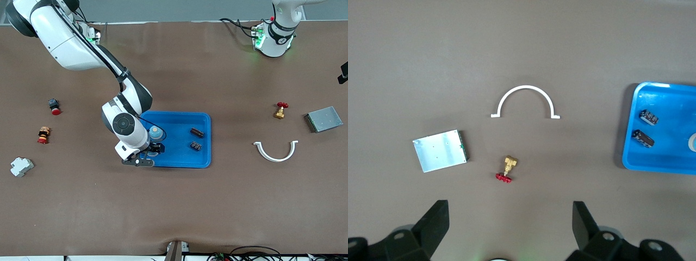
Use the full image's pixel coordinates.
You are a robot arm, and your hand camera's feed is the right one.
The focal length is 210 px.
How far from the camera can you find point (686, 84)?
63.2 centimetres

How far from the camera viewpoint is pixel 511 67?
23.67 inches

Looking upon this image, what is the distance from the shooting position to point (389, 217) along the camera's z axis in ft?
2.163

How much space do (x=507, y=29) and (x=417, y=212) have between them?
2.022 feet

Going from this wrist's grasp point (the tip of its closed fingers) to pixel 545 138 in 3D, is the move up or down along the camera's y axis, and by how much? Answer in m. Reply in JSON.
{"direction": "up", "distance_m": 0.046}

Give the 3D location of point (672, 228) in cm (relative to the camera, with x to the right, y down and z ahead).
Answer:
(50.7, 32.4, 71.1)

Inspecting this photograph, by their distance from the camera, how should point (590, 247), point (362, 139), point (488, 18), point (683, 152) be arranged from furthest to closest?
point (683, 152) > point (362, 139) > point (488, 18) > point (590, 247)

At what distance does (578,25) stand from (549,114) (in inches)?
10.28

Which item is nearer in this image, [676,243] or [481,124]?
[481,124]

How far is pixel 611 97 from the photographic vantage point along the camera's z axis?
0.628m

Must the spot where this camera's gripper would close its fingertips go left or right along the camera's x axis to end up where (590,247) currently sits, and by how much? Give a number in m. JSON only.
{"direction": "right", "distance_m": 0.041}

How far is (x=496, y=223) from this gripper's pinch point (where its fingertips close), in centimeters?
56.8

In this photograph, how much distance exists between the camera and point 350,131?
61.1cm

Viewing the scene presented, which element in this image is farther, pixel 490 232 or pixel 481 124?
pixel 490 232

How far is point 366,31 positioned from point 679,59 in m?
0.892

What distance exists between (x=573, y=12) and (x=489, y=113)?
0.368 metres

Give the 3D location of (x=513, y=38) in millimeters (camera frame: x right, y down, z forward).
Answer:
(-29, -264, 589)

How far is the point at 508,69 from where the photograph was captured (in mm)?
602

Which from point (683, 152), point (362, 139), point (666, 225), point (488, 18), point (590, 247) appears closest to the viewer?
point (590, 247)

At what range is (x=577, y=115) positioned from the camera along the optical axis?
2.074ft

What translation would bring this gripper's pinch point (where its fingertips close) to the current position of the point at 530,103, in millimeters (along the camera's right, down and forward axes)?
(30, -148, 456)

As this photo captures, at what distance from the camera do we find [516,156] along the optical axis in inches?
25.38

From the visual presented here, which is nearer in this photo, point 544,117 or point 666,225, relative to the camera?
point 544,117

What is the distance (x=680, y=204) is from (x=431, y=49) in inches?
36.17

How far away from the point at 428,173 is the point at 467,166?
12.0 centimetres

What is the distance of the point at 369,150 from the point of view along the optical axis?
24.50 inches

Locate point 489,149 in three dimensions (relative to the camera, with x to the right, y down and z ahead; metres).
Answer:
(-0.105, 0.051, 0.638)
